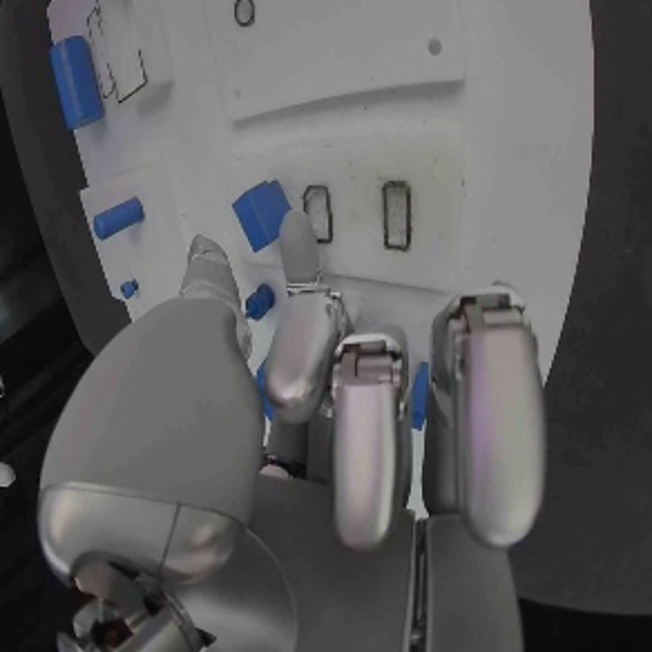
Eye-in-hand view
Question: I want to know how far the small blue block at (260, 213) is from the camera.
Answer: ~12.4 cm.

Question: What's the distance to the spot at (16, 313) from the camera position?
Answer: ~72.3 cm.

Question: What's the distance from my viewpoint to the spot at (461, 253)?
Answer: ~12.6 cm.

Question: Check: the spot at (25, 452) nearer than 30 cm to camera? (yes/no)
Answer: No.

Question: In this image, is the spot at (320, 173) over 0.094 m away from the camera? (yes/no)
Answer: Yes.

